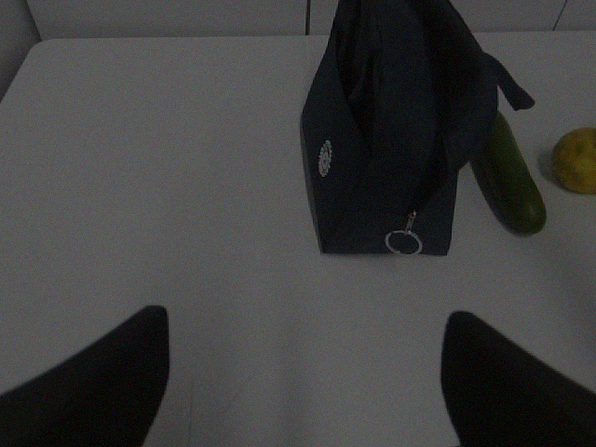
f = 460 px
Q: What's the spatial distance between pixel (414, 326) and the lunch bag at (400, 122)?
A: 13.8 cm
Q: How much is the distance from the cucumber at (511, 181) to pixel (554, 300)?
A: 9.3 cm
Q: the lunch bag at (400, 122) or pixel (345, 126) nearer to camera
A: the lunch bag at (400, 122)
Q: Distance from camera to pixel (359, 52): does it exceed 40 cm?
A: no
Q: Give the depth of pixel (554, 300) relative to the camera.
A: 32.3 cm
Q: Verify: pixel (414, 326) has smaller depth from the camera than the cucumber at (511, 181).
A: yes
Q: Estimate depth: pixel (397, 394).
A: 27.9 cm
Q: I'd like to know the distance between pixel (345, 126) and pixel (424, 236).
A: 9.2 cm
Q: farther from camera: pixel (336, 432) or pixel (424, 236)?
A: pixel (424, 236)
